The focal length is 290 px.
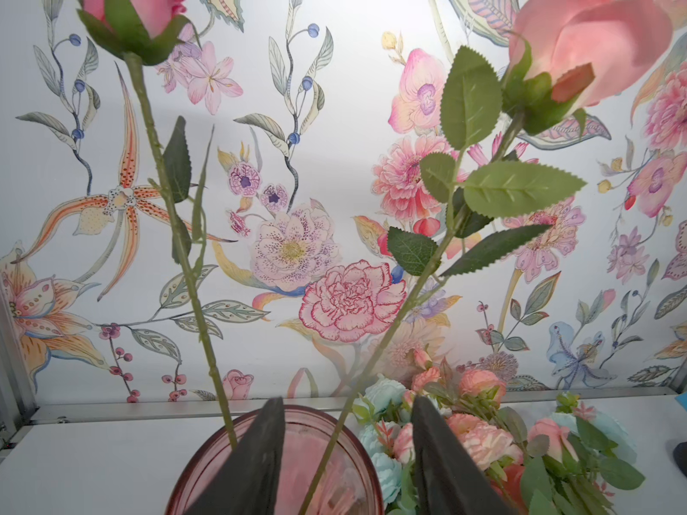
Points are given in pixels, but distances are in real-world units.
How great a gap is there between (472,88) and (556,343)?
54.0 centimetres

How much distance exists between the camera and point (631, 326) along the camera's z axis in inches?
21.27

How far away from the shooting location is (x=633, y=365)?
58.4 centimetres

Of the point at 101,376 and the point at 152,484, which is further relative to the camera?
the point at 101,376

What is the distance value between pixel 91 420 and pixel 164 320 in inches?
6.18

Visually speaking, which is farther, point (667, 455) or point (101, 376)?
point (667, 455)

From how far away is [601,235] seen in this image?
0.452m

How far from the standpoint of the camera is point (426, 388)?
0.444 m

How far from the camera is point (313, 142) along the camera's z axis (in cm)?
34.2

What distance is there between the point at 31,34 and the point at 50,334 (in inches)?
12.72

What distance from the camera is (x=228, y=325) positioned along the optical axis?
415mm

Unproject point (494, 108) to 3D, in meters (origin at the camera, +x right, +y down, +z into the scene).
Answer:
(0.081, -0.075, 0.151)

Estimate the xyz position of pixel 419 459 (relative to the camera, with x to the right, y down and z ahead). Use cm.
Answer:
(2.3, 5.8, 8.9)

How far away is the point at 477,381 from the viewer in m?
0.432

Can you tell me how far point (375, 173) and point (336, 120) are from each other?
7.6 cm

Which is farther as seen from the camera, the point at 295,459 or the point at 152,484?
the point at 152,484

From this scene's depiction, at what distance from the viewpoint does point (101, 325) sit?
15.32 inches

